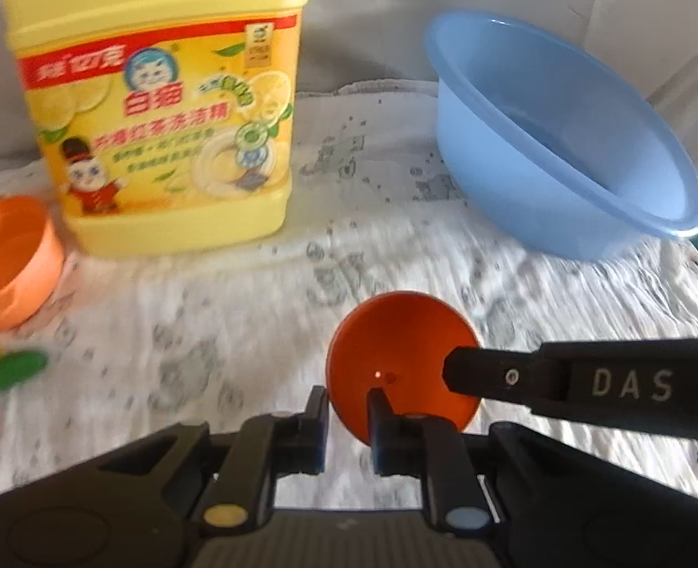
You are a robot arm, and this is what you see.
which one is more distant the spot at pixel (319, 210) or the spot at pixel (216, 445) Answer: spot at pixel (319, 210)
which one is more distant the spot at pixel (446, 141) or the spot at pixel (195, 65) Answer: spot at pixel (446, 141)
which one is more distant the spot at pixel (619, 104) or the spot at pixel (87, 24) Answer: spot at pixel (619, 104)
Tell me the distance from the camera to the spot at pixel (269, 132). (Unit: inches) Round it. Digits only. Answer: 8
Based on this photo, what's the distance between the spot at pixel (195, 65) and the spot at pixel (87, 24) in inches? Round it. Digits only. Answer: 2
